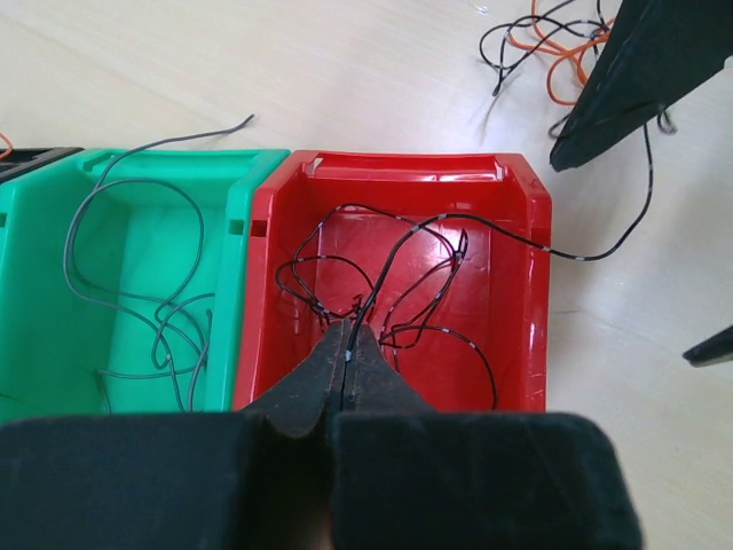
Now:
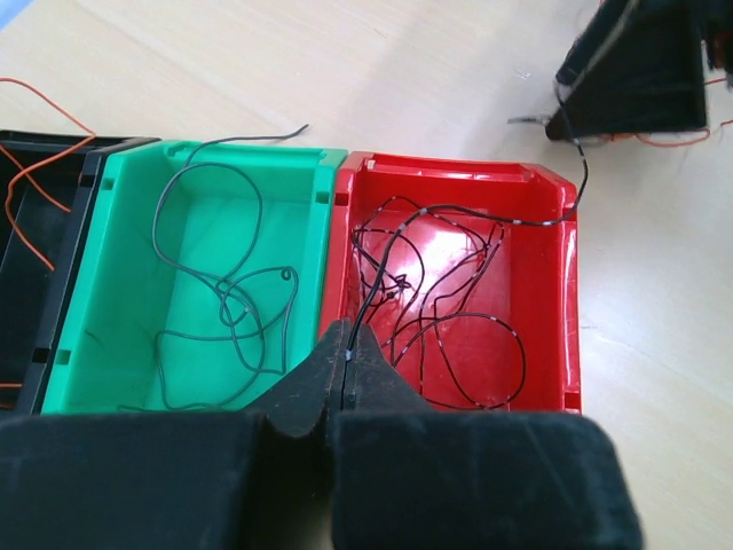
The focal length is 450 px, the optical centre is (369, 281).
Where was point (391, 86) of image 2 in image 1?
[345, 63]
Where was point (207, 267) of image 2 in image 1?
[149, 289]
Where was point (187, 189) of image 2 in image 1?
[121, 202]
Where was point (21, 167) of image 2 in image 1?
out of view
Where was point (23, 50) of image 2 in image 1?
out of view
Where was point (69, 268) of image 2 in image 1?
out of view
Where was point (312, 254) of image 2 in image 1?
[226, 295]
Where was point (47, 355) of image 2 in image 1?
out of view
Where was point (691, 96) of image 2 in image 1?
moved
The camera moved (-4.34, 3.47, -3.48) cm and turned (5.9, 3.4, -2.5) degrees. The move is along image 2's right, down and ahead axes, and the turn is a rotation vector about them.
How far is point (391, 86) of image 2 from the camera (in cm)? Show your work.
In image 1: (345, 63)
Lens distortion: small
Without the rotation = (345, 63) rotated by (-5.9, -3.4, 2.5) degrees = (328, 116)
Parallax in x = 328 − 391 = -63 px
Pixels from centre = 328 − 369 = -41 px
Depth = (focal length × move right − pixels from centre × move ahead) ÷ parallax = (450 × (-4.34) − (-41) × (-3.48)) ÷ (-63) = (-1953 − 142.68) ÷ (-63) = -2095.68 ÷ (-63) = 33.3 cm
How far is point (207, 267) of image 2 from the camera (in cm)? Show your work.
In image 1: (149, 289)
Lens distortion: small
Without the rotation = (149, 289) rotated by (-5.9, -3.4, 2.5) degrees = (112, 326)
Parallax in x = 112 − 207 = -95 px
Pixels from centre = 112 − 369 = -257 px
Depth = (focal length × move right − pixels from centre × move ahead) ÷ parallax = (450 × (-4.34) − (-257) × (-3.48)) ÷ (-95) = (-1953 − 894.36) ÷ (-95) = -2847.36 ÷ (-95) = 30.0 cm
